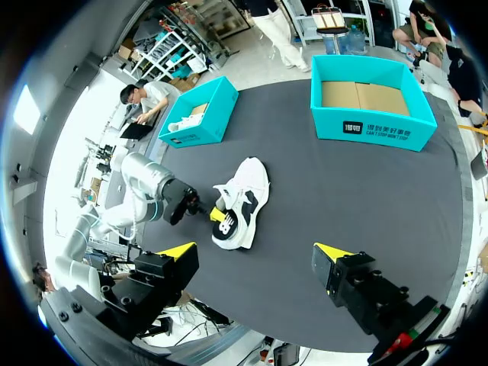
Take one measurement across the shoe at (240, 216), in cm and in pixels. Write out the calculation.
Real size ≈ 26.1 cm
Opposite edges: (239, 247), (242, 162)
Apparent size = √((242 − 239)² + (247 − 162)²) = 85 px
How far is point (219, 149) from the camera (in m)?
0.647
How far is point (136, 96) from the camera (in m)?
1.153
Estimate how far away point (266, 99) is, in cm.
61.8
